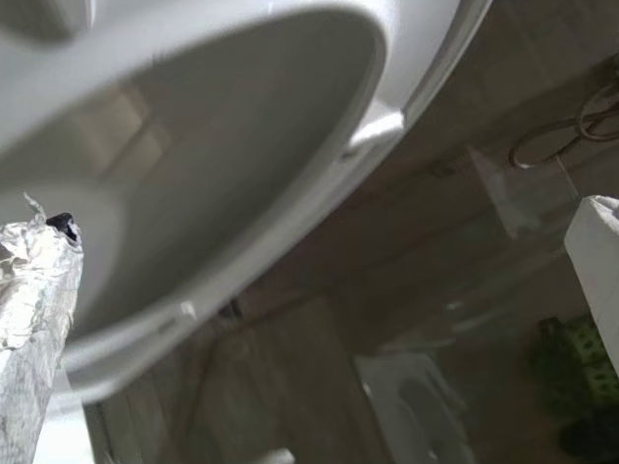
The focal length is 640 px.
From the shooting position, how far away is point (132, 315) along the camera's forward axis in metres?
0.445

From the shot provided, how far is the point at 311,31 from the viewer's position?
267 millimetres

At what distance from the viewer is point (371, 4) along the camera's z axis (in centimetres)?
26.4

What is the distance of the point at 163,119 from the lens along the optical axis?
0.298 m

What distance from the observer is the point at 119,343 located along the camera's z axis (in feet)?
1.531

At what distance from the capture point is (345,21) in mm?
266

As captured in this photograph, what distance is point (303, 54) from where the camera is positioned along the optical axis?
0.936 ft
